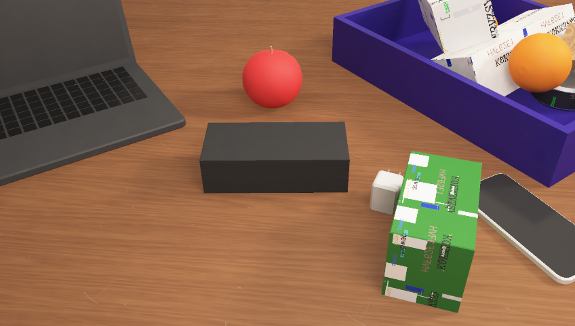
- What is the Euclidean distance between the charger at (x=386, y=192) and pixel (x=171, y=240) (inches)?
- about 9.1 inches
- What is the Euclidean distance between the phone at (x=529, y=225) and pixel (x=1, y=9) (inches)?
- about 28.7 inches
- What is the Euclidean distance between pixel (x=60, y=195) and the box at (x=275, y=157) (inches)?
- about 10.0 inches
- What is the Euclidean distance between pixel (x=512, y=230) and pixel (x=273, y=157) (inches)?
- about 10.3 inches
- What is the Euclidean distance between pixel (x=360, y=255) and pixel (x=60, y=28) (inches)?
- about 22.1 inches
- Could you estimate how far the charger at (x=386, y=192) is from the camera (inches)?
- about 22.8 inches
